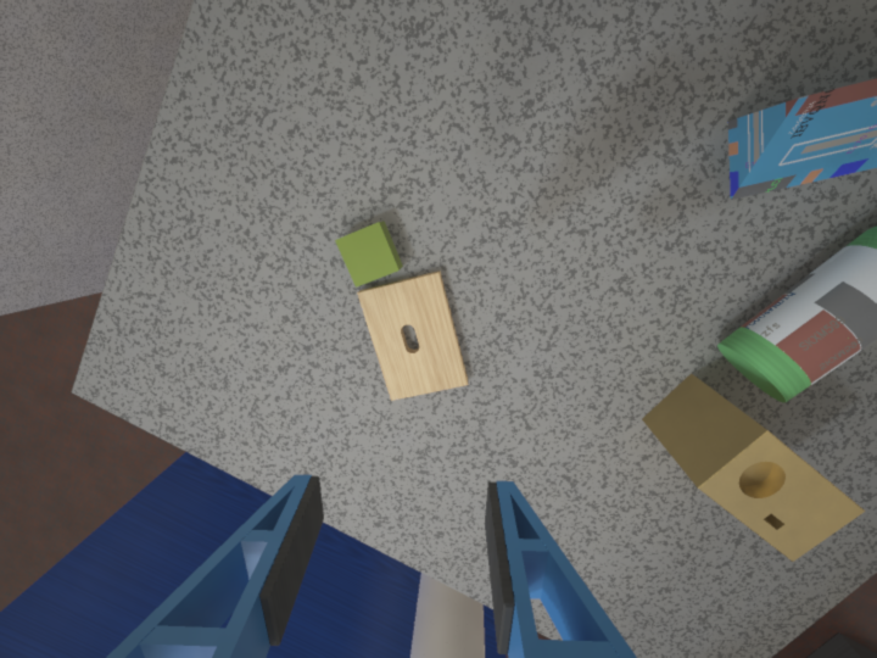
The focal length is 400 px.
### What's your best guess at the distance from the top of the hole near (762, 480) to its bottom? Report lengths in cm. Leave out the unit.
1

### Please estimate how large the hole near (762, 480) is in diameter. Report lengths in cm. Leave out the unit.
2

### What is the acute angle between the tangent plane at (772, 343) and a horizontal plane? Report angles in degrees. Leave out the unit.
51

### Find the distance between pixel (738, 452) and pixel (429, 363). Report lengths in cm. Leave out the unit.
17

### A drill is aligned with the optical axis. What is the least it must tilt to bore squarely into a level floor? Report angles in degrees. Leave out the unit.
17

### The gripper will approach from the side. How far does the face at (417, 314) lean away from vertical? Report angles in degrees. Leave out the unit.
90

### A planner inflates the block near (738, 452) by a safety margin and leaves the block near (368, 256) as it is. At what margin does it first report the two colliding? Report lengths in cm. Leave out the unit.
19

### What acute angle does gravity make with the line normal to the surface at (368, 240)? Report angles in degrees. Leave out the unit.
0

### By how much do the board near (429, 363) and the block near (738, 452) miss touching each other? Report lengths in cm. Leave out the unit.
12

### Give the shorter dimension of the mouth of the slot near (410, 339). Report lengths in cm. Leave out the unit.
1

